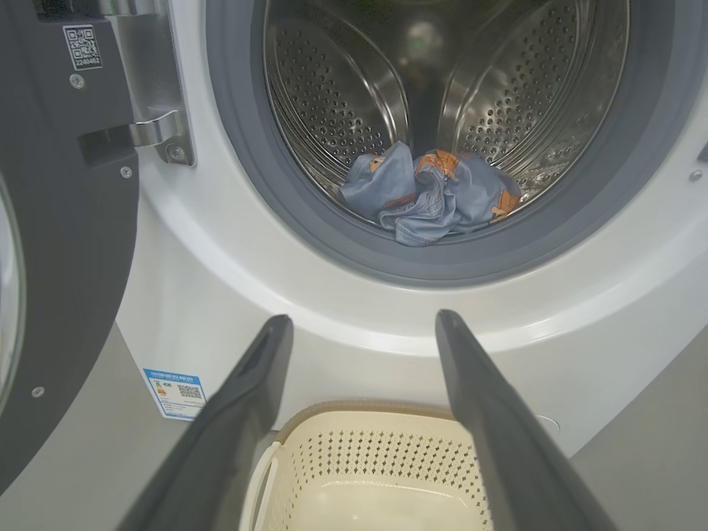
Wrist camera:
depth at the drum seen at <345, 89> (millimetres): 509
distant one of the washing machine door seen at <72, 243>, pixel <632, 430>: pixel <632, 430>
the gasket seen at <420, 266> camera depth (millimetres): 314
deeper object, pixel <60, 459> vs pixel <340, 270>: pixel <60, 459>
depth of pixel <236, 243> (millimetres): 305
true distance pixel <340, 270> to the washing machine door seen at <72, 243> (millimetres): 188
